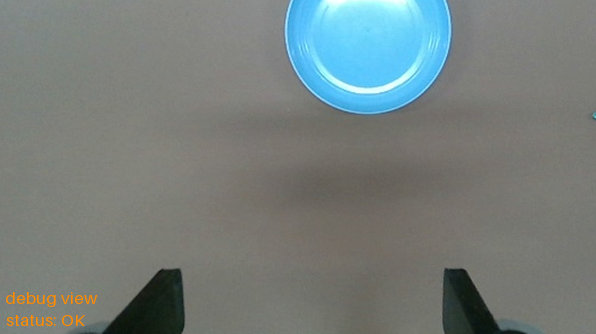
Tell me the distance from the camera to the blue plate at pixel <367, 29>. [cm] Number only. 54.2
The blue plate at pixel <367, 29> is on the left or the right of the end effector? right
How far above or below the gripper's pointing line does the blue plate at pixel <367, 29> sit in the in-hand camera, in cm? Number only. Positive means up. 12.9
